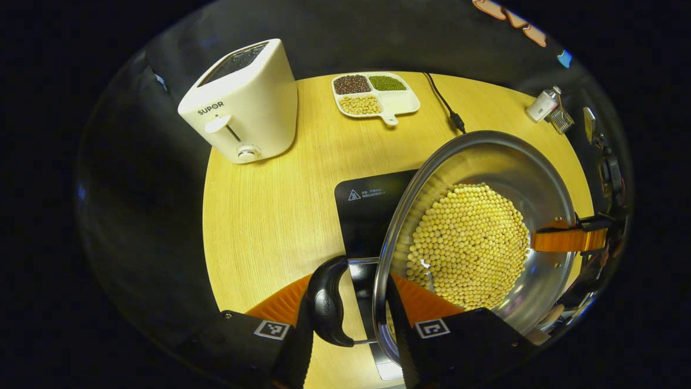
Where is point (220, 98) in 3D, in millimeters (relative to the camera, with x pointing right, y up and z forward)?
(-116, 100, 122)

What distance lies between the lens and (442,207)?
0.18 m

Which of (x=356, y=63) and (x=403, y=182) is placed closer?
(x=403, y=182)

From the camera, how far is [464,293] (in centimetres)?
14.6

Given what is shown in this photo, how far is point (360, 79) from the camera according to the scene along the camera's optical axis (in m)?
0.31

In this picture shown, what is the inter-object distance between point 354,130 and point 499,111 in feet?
1.32

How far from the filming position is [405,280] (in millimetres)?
114

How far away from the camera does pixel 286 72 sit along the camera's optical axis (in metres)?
0.22

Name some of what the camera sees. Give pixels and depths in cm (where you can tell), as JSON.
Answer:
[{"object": "steel pot", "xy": [540, 181]}, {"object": "white toaster", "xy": [241, 102], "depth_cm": 13.9}, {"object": "black induction cooktop", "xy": [367, 207], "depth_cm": 19.6}, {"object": "round wooden table", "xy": [270, 216], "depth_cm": 22.8}, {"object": "black power cord", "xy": [446, 105]}]

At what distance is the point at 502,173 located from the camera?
156 millimetres

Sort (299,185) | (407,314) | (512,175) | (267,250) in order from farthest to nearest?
(299,185)
(267,250)
(512,175)
(407,314)

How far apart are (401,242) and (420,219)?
1.35 inches

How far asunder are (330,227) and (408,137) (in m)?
0.20

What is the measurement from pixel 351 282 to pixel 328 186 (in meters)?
0.14

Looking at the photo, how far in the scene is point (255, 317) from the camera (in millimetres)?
69

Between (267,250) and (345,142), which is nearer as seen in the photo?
(267,250)

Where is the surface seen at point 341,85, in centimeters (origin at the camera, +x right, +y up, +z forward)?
(-1.0, 23.9, 30.5)

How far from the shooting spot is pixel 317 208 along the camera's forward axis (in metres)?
0.23
